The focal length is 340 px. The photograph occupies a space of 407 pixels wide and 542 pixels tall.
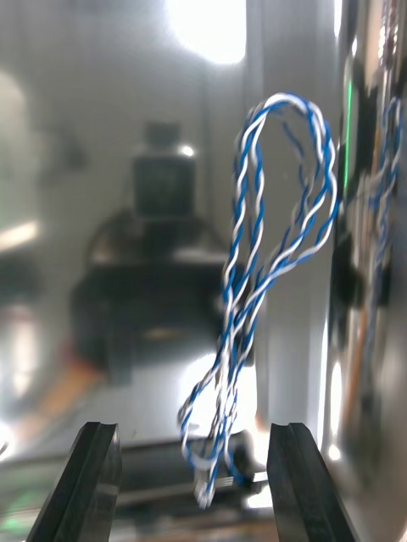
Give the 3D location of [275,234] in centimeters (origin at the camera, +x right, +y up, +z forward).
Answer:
(2.7, 1.2, 11.3)

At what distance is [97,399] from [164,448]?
0.114 ft

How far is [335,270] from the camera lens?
118 mm

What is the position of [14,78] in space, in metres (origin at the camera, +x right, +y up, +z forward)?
(-0.051, 0.054, 0.093)

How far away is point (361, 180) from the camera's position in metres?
0.108

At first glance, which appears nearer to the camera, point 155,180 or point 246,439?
point 155,180

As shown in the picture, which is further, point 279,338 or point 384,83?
point 279,338

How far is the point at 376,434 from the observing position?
12.3 centimetres

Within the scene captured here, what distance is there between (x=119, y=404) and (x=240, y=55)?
0.124 metres

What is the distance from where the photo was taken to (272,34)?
0.096 m

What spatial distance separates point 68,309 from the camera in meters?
0.113

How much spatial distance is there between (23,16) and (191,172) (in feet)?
0.199

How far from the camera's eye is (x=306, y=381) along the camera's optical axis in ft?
0.426

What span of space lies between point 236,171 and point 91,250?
0.053 meters

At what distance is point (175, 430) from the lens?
0.132 meters

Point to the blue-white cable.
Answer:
(254, 279)

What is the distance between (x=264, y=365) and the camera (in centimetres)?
12.7
